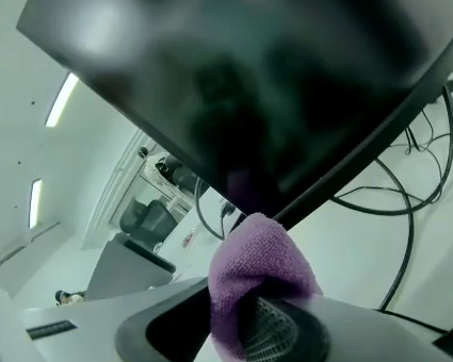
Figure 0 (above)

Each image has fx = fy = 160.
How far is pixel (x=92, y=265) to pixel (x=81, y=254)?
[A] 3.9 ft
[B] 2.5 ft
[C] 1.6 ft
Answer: C
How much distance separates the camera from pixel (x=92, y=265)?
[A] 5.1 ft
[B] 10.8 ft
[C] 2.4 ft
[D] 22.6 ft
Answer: B
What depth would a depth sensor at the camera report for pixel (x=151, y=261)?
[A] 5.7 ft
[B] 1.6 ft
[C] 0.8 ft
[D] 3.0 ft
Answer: B
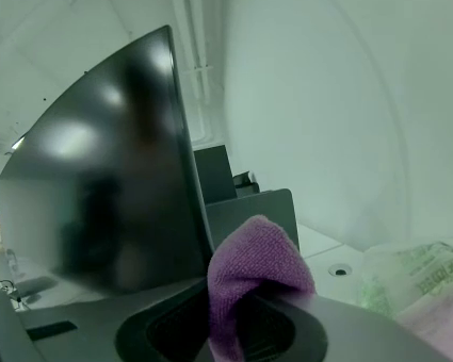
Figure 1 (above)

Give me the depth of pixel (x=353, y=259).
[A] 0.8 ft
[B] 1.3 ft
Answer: B
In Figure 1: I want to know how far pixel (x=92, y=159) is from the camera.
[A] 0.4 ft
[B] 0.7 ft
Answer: A
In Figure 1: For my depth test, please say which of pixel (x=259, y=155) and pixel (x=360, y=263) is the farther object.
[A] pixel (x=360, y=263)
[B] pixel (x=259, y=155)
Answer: B
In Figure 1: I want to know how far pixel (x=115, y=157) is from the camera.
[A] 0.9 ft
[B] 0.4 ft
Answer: B
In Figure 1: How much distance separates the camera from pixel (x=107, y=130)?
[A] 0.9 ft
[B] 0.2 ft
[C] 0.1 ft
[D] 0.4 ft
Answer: D
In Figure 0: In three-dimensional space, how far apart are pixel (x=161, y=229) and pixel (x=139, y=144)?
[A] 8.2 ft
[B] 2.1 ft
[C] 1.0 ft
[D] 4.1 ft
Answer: A
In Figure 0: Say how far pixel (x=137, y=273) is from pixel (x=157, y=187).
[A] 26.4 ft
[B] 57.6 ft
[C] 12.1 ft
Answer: C
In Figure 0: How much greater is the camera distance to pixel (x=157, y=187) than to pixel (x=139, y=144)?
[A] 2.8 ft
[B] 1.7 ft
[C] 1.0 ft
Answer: A
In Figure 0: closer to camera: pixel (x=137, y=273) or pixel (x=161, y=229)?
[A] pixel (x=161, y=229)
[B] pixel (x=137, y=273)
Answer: B
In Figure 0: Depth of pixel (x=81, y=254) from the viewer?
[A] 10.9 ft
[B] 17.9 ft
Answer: A
